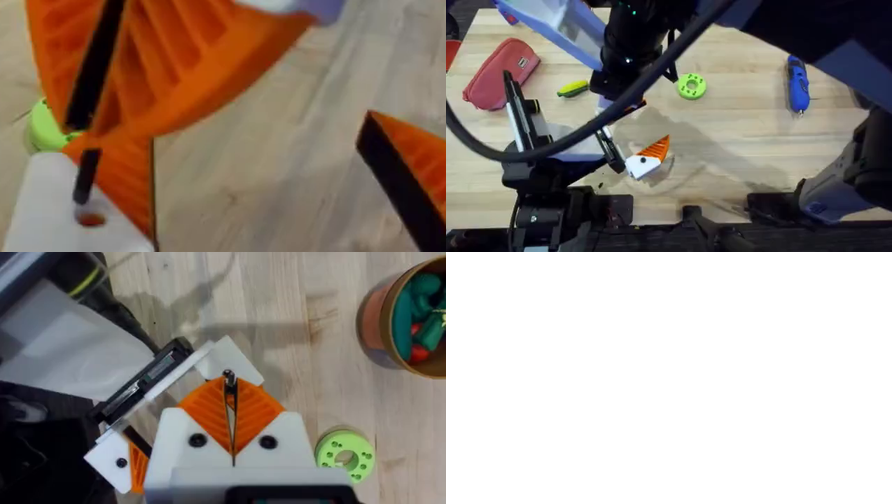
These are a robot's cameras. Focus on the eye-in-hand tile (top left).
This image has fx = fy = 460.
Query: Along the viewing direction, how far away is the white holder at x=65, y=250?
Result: approximately 9.8 centimetres
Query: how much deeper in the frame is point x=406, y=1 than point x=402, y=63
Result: approximately 17.3 centimetres
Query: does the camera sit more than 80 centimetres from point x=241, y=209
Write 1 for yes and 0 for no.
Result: 0
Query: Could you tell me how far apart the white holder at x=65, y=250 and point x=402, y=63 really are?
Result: approximately 60.7 centimetres
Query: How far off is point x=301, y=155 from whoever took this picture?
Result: approximately 45.1 centimetres
